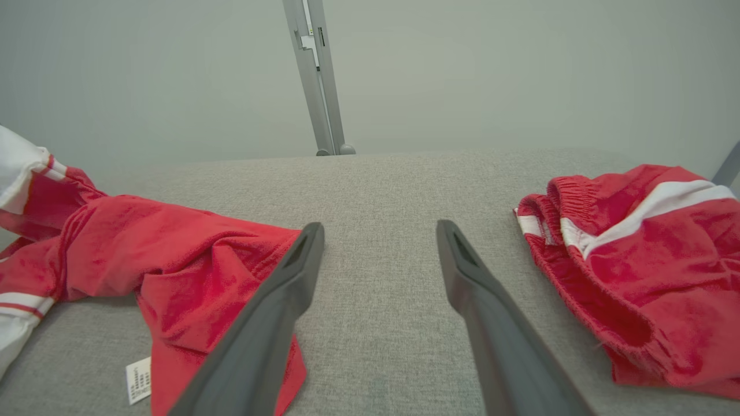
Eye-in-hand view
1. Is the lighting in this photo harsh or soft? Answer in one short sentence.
The lighting is soft and even.
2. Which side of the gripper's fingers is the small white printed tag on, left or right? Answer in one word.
Left
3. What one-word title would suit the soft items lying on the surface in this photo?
Fabric
4. what is distance of the point seen at [315, 75] to the camera
A rough figure will do. Tell me briefly.
0.63 m.
